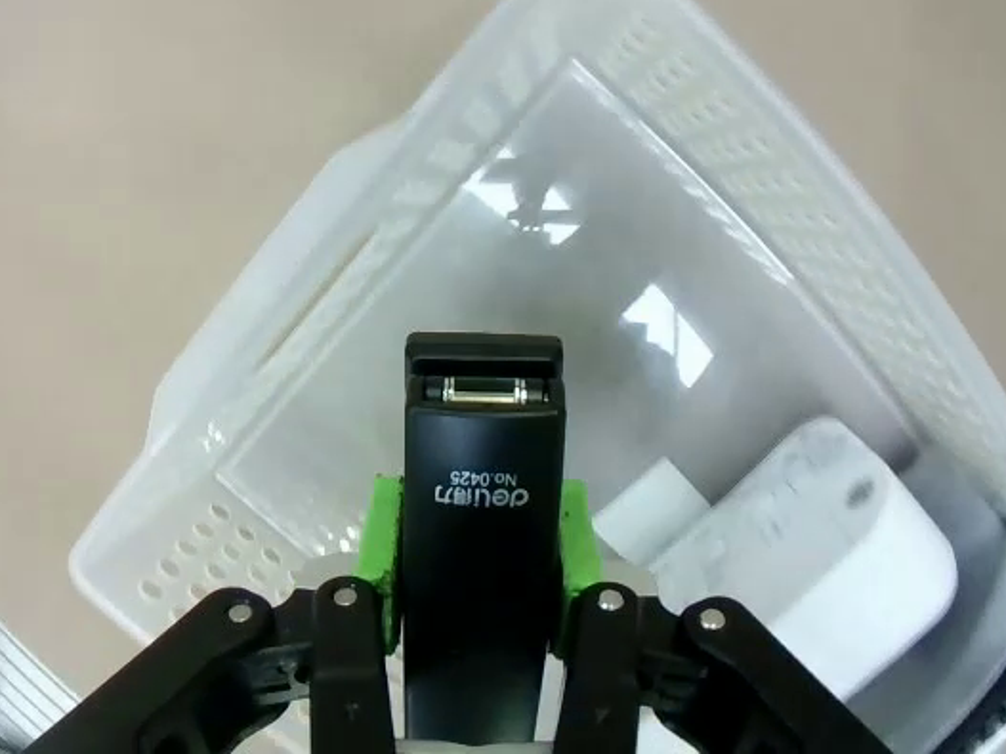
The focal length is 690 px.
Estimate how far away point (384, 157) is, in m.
0.143
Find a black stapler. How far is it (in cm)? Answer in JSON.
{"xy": [480, 506], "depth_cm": 11.4}
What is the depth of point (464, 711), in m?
0.119
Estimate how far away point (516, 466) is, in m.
0.114
